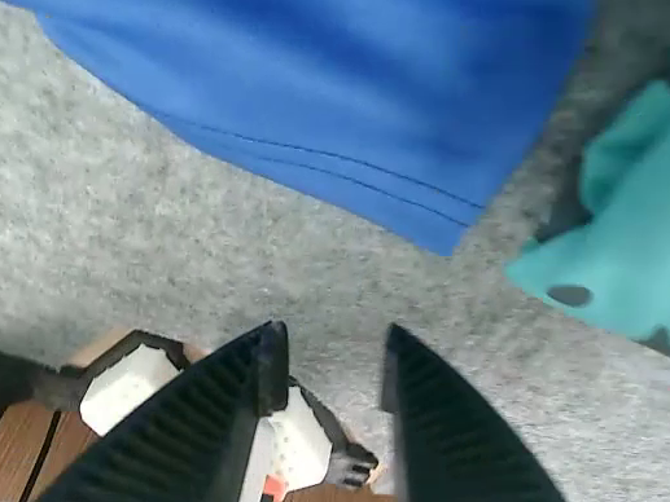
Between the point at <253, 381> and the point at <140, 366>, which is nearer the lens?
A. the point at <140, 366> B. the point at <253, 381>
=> B
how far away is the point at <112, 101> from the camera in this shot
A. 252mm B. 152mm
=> B
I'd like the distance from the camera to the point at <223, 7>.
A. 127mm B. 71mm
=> A
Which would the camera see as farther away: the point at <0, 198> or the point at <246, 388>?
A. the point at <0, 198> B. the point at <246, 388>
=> A
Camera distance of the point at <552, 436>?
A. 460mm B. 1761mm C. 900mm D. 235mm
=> D
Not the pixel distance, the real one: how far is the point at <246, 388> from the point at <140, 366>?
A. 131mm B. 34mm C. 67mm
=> A
